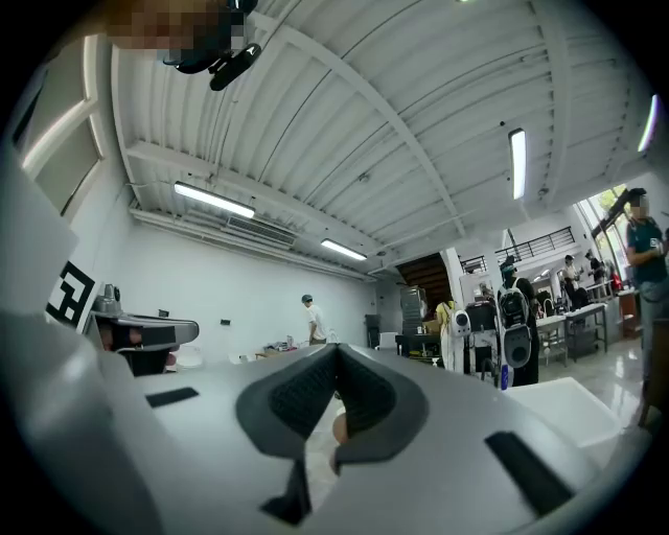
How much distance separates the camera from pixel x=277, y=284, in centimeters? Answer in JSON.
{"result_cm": 343.9}

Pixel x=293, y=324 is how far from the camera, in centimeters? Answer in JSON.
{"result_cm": 340.8}

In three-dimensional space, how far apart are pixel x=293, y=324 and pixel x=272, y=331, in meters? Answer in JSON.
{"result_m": 0.510}

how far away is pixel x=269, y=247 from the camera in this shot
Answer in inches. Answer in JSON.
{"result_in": 119.8}

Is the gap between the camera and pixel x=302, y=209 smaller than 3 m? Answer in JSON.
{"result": true}

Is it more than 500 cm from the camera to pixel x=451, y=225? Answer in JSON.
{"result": false}

